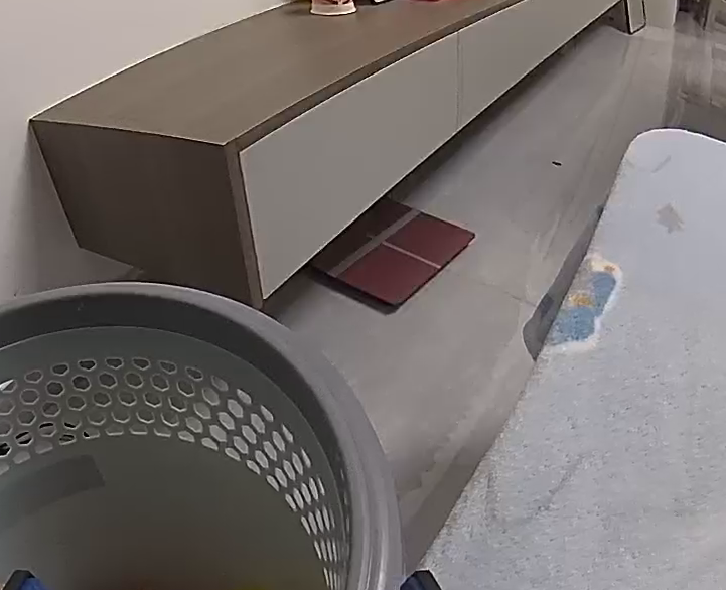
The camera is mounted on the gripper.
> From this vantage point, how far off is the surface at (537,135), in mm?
1493
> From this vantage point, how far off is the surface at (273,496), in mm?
281
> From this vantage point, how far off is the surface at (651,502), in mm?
200
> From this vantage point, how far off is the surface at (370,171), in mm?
805
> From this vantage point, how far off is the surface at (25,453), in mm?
288
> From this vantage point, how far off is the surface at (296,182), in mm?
664
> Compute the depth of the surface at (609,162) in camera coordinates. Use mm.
1426
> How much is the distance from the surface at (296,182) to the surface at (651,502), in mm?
531
